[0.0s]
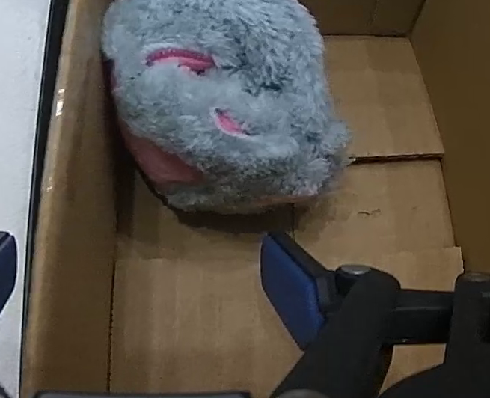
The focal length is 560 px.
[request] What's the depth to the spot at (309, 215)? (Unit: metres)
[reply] 0.228m
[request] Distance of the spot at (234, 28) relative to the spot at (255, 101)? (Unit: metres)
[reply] 0.024m
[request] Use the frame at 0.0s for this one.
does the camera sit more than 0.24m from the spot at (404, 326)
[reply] no
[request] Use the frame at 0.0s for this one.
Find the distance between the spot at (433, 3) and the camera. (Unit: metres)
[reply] 0.232m
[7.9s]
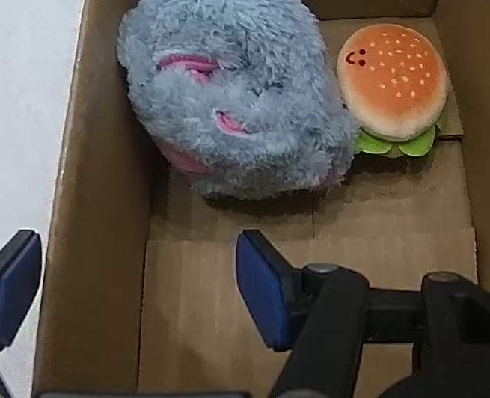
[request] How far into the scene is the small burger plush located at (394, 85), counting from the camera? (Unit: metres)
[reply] 0.214m
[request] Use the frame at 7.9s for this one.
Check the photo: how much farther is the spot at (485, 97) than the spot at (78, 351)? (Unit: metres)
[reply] 0.050m
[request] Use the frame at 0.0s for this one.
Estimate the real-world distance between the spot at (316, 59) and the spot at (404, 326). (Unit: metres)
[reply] 0.102m
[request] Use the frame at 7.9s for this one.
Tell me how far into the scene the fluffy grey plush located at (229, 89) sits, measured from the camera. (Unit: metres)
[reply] 0.187m
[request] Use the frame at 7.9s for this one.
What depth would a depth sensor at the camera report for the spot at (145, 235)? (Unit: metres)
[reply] 0.230m
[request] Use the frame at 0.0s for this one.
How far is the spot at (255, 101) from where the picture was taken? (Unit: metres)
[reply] 0.170m
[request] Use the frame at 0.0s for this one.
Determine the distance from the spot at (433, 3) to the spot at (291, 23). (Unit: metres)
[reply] 0.098m
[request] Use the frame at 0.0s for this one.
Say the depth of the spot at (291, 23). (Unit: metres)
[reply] 0.172m
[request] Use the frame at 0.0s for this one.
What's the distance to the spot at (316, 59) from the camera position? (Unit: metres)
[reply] 0.174m
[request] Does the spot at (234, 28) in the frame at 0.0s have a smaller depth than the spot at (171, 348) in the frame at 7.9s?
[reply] yes
